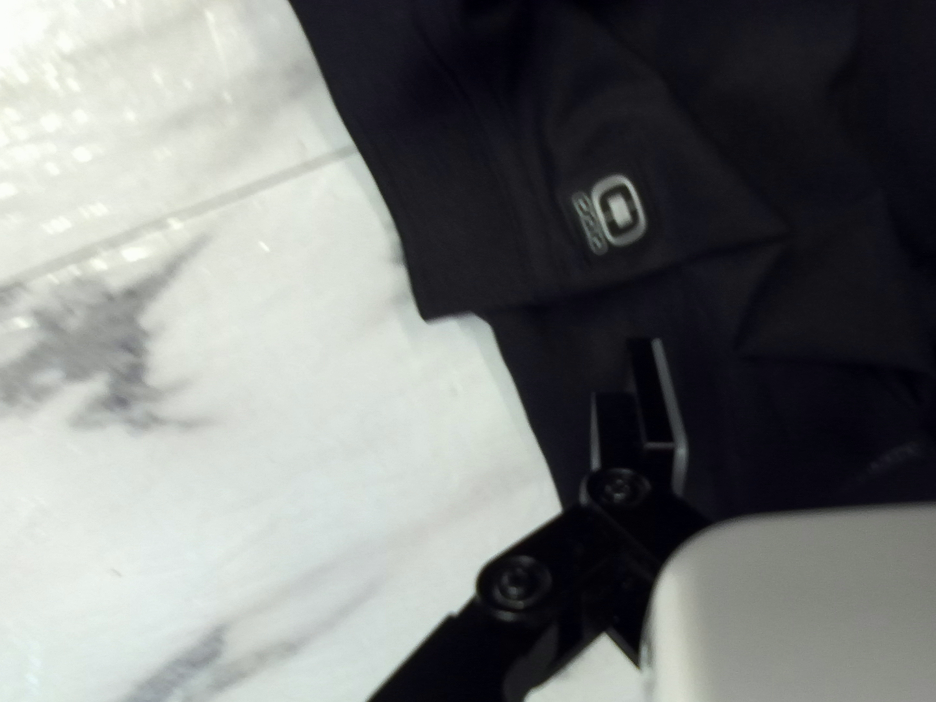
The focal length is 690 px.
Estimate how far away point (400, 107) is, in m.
0.17
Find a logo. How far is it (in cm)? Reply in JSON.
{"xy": [609, 208], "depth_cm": 18.6}
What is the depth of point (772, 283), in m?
0.21
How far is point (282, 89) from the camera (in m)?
0.16
